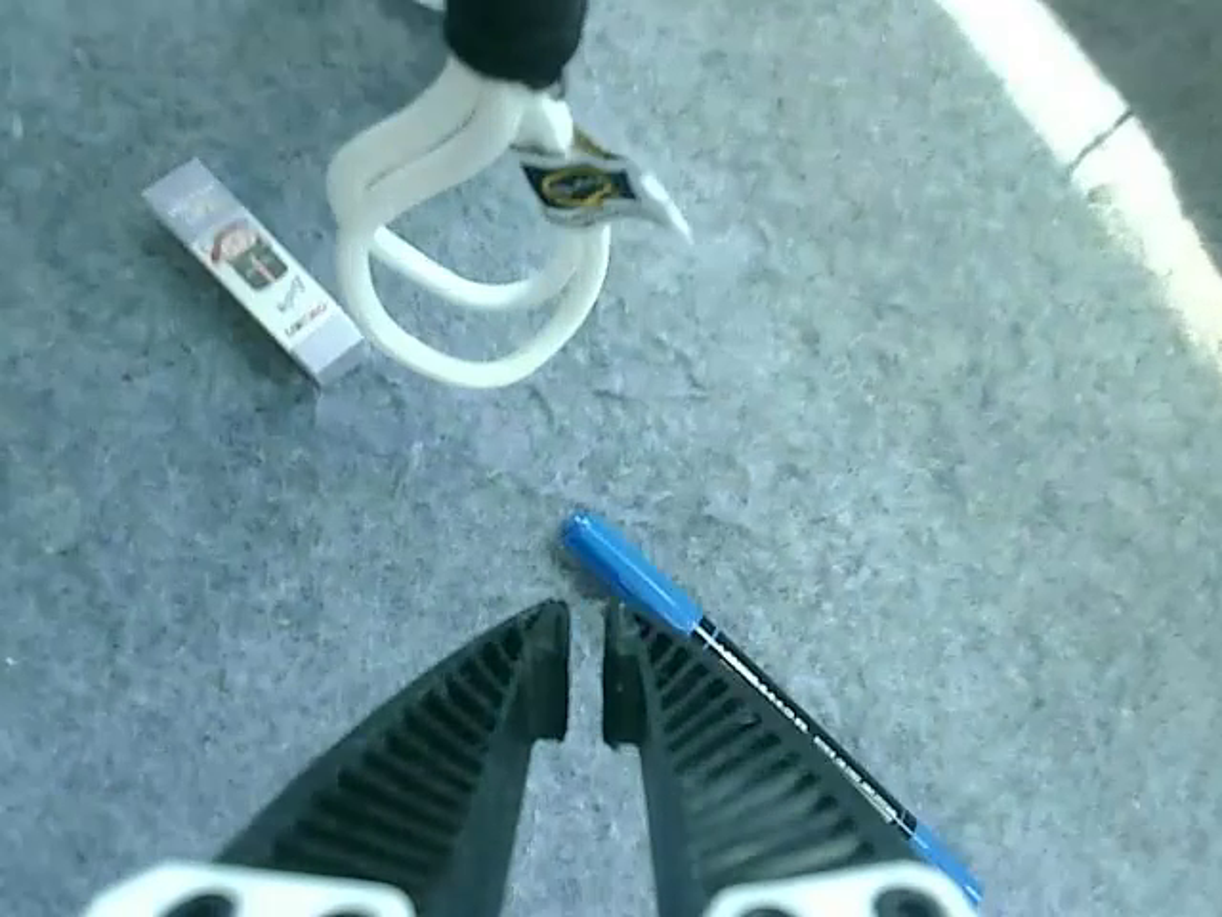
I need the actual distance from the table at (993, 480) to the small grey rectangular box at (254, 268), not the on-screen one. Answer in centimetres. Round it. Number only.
20
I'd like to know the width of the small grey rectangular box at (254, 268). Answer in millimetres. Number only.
16
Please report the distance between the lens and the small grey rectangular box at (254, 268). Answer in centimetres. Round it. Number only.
20
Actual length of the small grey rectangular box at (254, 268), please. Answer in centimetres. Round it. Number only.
6
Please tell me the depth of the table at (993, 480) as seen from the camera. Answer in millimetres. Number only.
248
